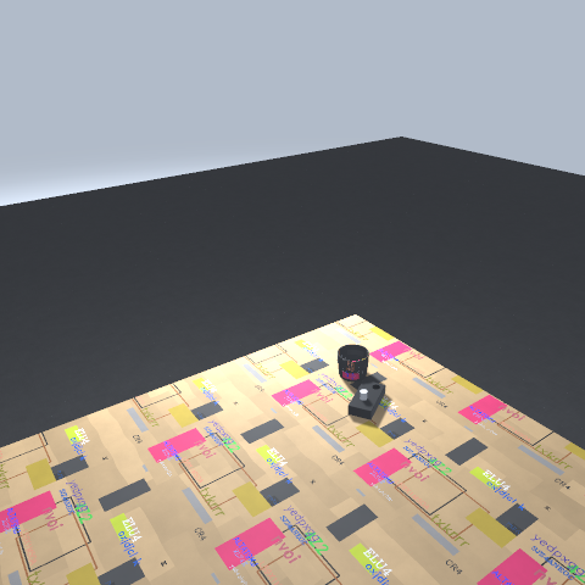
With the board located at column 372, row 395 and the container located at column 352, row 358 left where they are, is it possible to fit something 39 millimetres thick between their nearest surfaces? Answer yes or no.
No.
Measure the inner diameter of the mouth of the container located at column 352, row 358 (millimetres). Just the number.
59
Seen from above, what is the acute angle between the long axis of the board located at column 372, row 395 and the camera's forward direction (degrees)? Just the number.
26
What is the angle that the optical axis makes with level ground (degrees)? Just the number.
26
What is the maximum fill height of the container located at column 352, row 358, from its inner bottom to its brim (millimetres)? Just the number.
47
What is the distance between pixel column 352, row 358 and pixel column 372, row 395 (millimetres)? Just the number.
128
